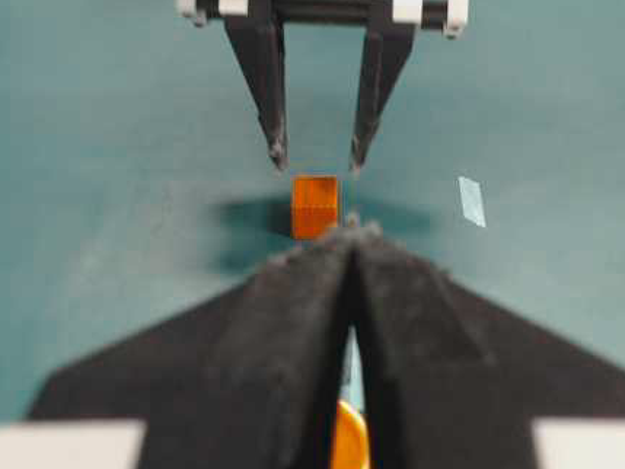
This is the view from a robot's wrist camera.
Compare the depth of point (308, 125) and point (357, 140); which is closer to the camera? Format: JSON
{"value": "point (357, 140)"}

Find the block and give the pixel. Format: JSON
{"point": [313, 203]}

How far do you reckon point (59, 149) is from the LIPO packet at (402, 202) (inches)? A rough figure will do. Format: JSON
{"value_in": null}

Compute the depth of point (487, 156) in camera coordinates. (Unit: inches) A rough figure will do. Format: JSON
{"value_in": 23}

